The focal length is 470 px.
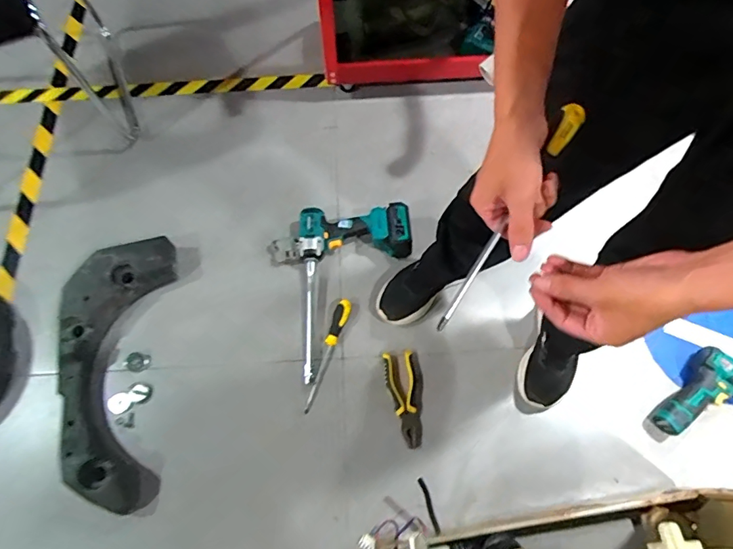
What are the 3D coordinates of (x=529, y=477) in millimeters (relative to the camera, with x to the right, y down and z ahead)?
(315, 391, 897)

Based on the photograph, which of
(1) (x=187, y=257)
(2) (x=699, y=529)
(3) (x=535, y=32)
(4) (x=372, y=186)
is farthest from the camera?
(4) (x=372, y=186)

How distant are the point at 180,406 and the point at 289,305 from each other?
1.002 feet

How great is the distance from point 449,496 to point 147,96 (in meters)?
1.254

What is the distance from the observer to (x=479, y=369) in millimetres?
971

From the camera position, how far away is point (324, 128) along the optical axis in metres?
1.210

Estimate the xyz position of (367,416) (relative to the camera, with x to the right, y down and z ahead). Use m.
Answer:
(0.002, 0.286, 0.941)

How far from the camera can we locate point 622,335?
1.239 ft

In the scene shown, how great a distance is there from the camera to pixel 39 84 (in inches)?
50.33

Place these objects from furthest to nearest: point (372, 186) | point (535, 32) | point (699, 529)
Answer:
point (372, 186)
point (699, 529)
point (535, 32)

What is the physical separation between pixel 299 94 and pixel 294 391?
2.581 feet

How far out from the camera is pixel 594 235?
922 mm

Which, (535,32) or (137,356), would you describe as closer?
(535,32)

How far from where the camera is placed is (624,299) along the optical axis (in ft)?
1.206

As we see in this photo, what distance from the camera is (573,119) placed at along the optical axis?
1.411ft

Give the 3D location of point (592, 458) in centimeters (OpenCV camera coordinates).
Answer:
(44.1, 35.8, 90.6)

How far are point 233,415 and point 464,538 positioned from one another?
495 millimetres

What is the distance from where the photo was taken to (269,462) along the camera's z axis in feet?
2.989

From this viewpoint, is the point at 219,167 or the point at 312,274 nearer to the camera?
the point at 312,274

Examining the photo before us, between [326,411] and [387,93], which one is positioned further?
[387,93]

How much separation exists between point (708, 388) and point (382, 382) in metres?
0.637

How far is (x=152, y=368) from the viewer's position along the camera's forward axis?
0.987 meters

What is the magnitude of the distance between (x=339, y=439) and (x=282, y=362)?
204 millimetres
